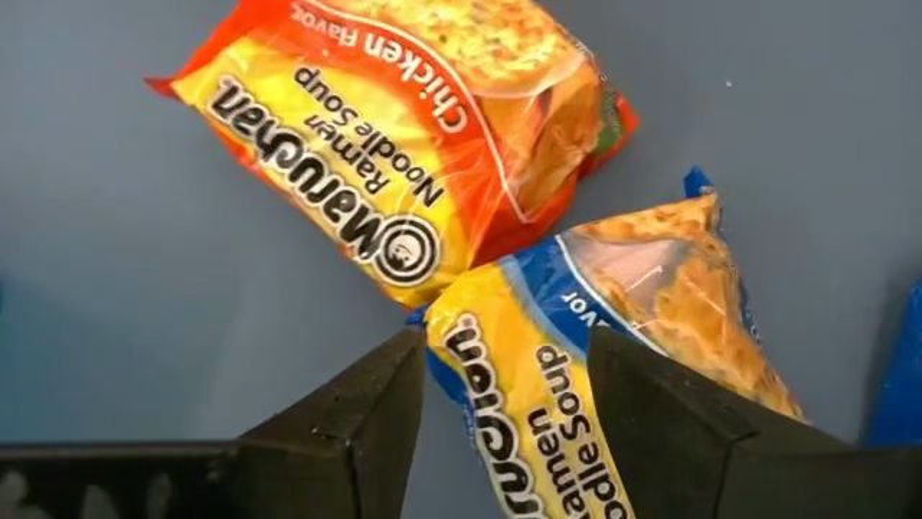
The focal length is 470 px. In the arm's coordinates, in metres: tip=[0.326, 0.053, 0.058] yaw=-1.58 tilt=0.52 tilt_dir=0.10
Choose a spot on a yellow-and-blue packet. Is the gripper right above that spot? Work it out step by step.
Yellow-and-blue packet: at (540, 397)
Spot straight below the gripper: (506, 344)
Offset right in the image ≈ 0.009 m
Offset up in the image ≈ -0.015 m
Image right, in the arm's axes = (cos(yaw), sin(yaw)) = (cos(-1.58), sin(-1.58)) = (-0.009, -1.000)
Image up, in the arm's axes = (-sin(yaw), cos(yaw)) = (1.000, -0.009)
Move = offset right × image right + offset up × image up = 0.009 × (-0.009, -1.000) + (-0.015) × (1.000, -0.009) = (-0.015, -0.009) m
Goal = tip + move = (0.326, 0.053) + (-0.015, -0.009) = (0.311, 0.044) m
Distance to move = √((-0.015)² + (-0.009)²) = 0.017 m
Lined up (within 0.02 m)? 0.017 < 0.02, so yes
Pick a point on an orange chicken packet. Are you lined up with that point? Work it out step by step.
Orange chicken packet: at (418, 131)
Spot straight below the gripper: (506, 344)
Offset right in the image ≈ -0.027 m
Offset up in the image ≈ 0.067 m
Image right, in the arm's axes = (cos(yaw), sin(yaw)) = (cos(-1.58), sin(-1.58)) = (-0.009, -1.000)
Image up, in the arm's axes = (-sin(yaw), cos(yaw)) = (1.000, -0.009)
Move = offset right × image right + offset up × image up = -0.027 × (-0.009, -1.000) + 0.067 × (1.000, -0.009) = (0.067, 0.026) m
Goal = tip + move = (0.326, 0.053) + (0.067, 0.026) = (0.393, 0.079) m
Distance to move = √(0.067² + 0.026²) = 0.072 m
Lined up (within 0.02 m)? 0.072 ≥ 0.02, so no
